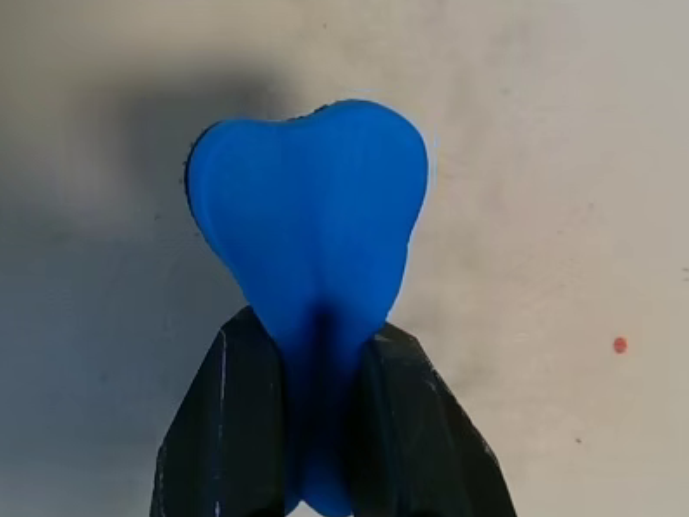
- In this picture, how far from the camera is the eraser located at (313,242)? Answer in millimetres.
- It's roughly 95 millimetres from the lens.
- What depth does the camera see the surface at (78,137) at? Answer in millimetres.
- Its depth is about 118 millimetres.
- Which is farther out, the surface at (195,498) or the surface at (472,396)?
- The surface at (472,396).
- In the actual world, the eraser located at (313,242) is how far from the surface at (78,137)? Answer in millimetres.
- Roughly 53 millimetres in a straight line.
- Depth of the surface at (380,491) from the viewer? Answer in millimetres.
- 87 millimetres from the camera.
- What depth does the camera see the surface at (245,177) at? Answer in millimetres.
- Somewhere near 91 millimetres.
